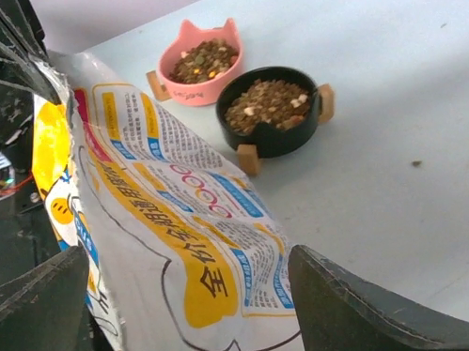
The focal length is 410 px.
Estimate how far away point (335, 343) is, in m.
0.102
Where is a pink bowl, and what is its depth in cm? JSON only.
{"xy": [190, 94], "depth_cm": 57.5}
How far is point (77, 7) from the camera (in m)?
0.767
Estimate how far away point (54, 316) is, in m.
0.112
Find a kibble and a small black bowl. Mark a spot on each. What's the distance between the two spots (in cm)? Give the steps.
Kibble: at (210, 59), depth ~ 59.3 cm
Small black bowl: at (275, 143), depth ~ 48.5 cm
Difference across the image ~ 15.8 cm
Depth difference = 59.3 - 48.5 = 10.8 cm
Total distance = sqrt(difference across the image**2 + depth difference**2) = sqrt(15.8**2 + 10.8**2) = 19.1 cm
